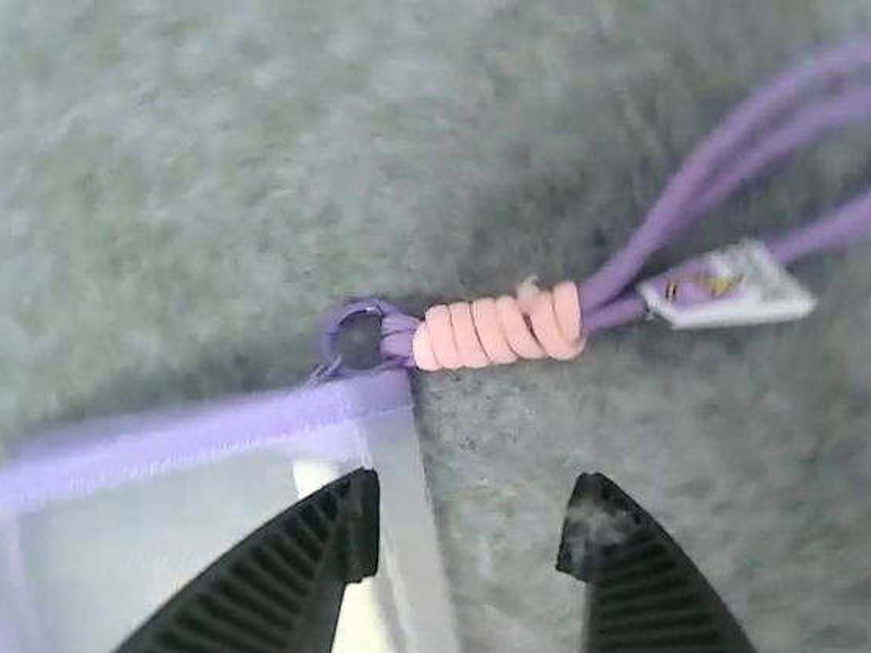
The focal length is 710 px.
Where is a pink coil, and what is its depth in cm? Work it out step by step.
Position in the image: (481, 333)
Edges: (416, 332), (580, 318)
Size in pixels = sqrt((580 - 416)^2 + (332 - 318)^2) = 165 px
Physical size ≈ 4.0 cm
Distance from the camera = focal length * physical size / size in pixels = 710 * 4.0 / 165 = 17.2 cm
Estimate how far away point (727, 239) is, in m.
0.174
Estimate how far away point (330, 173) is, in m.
0.189
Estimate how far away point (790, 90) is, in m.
0.173
